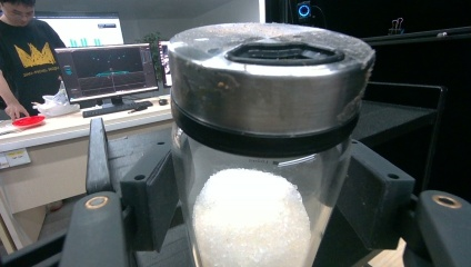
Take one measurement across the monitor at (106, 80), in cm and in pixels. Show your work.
Physical size: about 34.8 cm
Endpoints: (105, 45), (108, 100)
Apparent size = sqrt((108 - 105)^2 + (100 - 45)^2) = 55 px
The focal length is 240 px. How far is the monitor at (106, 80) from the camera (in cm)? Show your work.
Distance = focal length * physical size / apparent size = 240 * 34.8 / 55 = 151.9 cm
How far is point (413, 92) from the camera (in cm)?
36.7
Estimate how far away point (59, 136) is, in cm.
120.6
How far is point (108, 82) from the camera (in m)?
1.59
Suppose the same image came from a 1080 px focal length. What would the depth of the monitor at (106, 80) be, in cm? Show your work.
Distance = focal length * physical size / apparent size = 1080 * 34.8 / 55 = 683.3 cm
